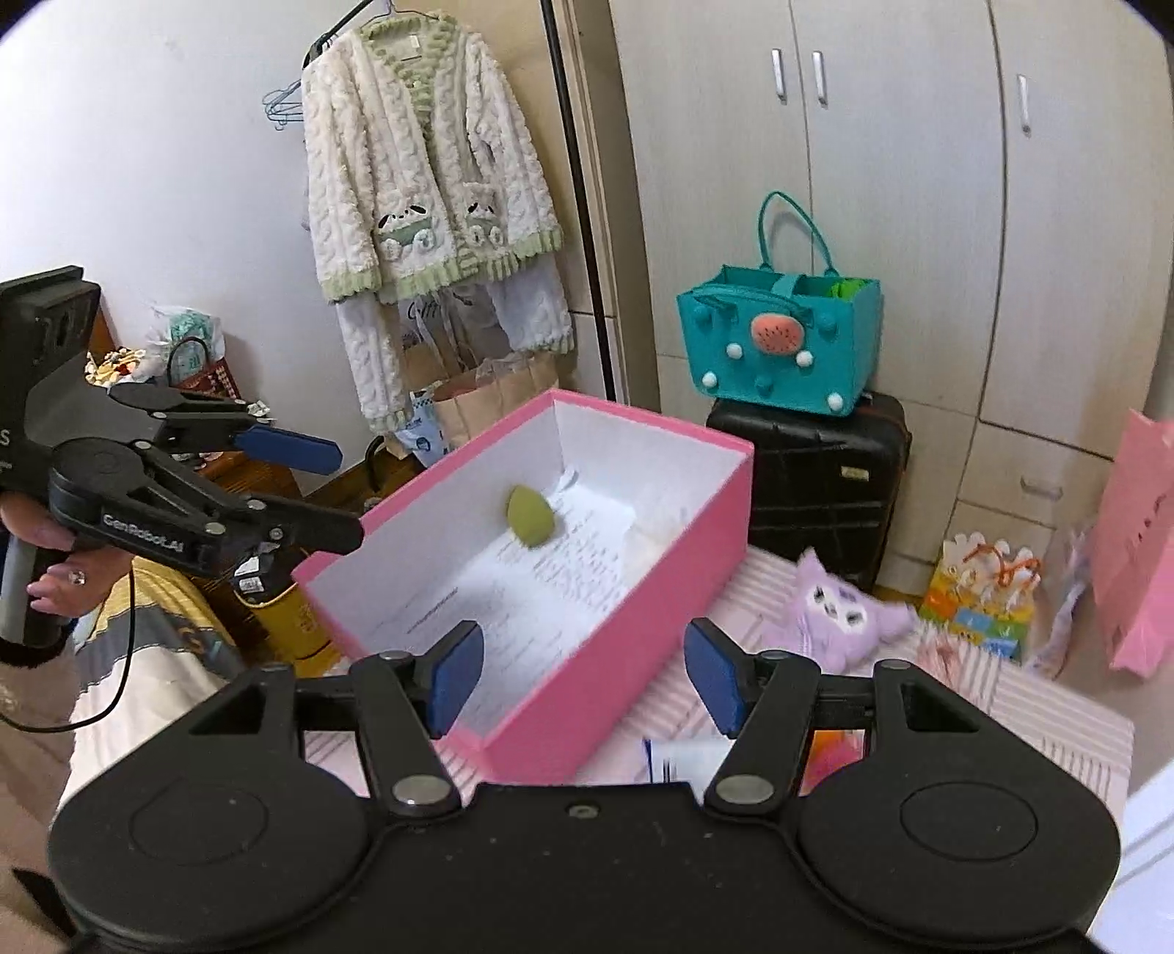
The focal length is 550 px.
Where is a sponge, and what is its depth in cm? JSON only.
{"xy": [527, 511], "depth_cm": 49.0}
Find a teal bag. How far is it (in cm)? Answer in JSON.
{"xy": [780, 339], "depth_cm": 76.7}
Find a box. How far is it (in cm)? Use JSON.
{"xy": [662, 488], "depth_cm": 47.2}
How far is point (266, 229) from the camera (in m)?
1.232
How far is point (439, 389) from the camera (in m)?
1.375
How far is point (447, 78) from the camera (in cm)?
87.4
